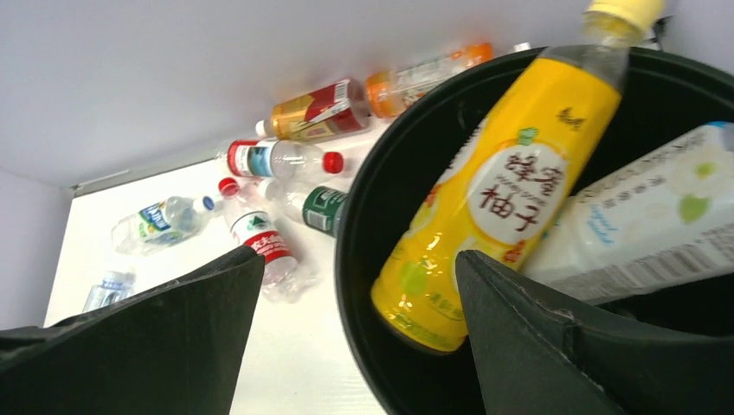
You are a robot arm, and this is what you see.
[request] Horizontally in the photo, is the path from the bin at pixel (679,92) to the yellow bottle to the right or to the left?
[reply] left
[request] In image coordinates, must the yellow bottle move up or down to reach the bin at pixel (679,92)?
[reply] up
